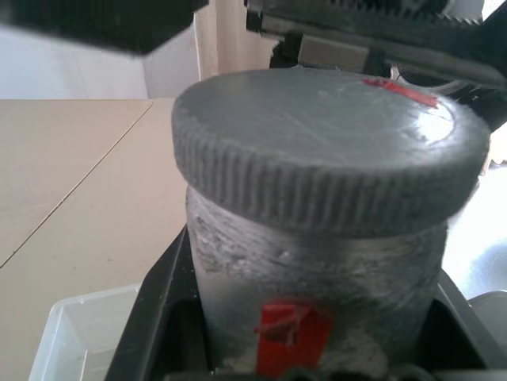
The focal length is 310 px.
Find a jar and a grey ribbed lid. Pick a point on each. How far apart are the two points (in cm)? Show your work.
Jar: at (316, 275), depth: about 5.6 cm
Grey ribbed lid: at (329, 143), depth: about 5.2 cm
Gap in the image plane: about 2.3 cm
Depth gap = 5.6 - 5.2 = 0.4 cm
Distance = sqrt(gap in the image plane^2 + depth gap^2) = sqrt(2.3^2 + 0.4^2) = 2.3 cm
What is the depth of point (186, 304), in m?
0.062
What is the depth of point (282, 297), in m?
0.059
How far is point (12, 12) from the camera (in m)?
0.060
